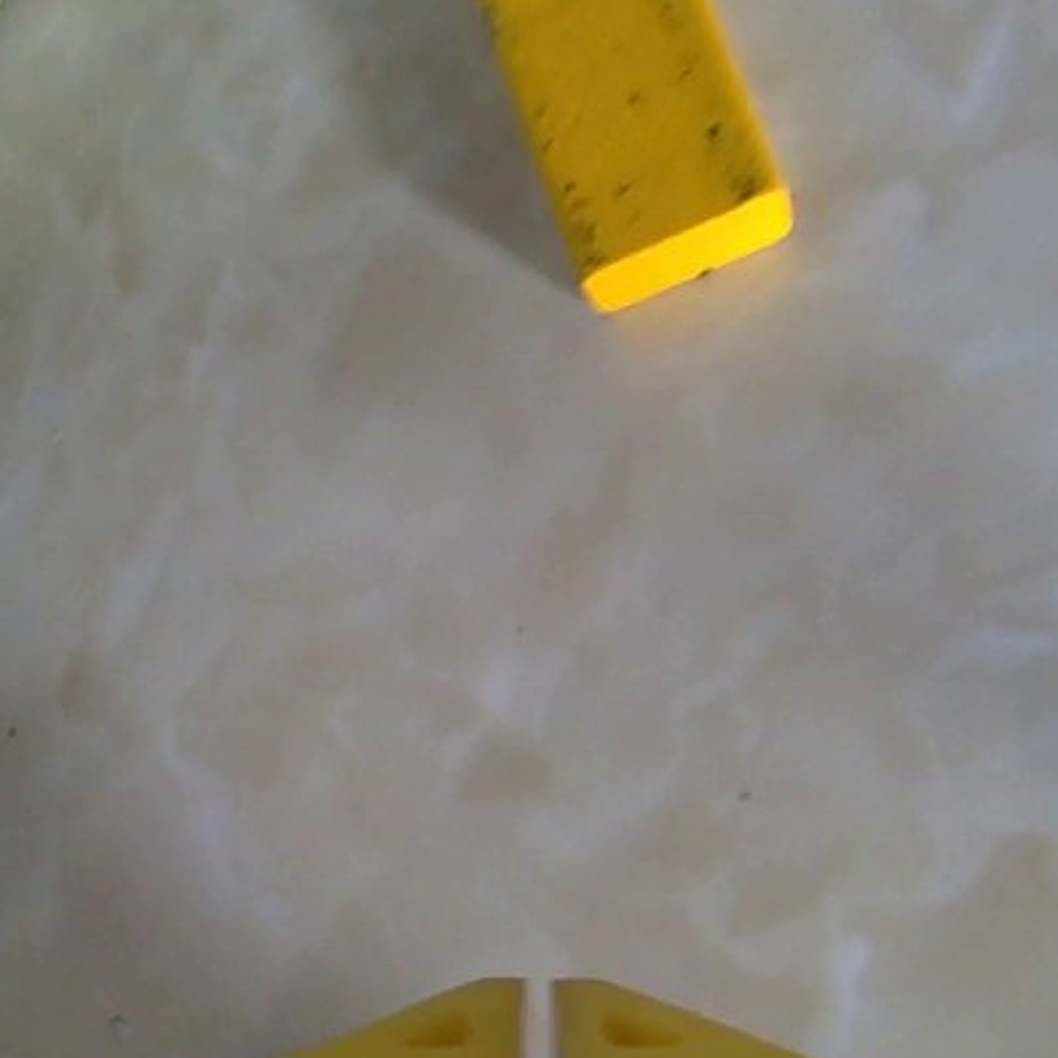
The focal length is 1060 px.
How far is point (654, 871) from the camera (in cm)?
15.0
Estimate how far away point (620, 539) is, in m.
0.155
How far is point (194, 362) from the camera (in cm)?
17.9
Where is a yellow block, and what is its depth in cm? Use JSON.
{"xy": [641, 113], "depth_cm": 14.1}
